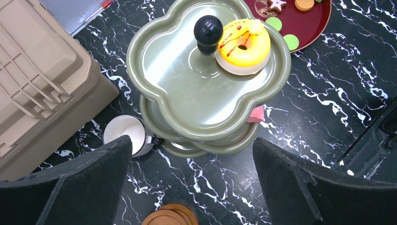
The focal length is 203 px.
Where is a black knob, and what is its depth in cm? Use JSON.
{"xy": [208, 30], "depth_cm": 18.9}
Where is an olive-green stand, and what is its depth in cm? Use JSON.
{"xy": [178, 80], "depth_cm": 25.8}
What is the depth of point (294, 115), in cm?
48.9
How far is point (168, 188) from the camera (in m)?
0.471
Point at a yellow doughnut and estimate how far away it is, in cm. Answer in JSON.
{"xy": [243, 44], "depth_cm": 24.2}
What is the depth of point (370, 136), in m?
0.474
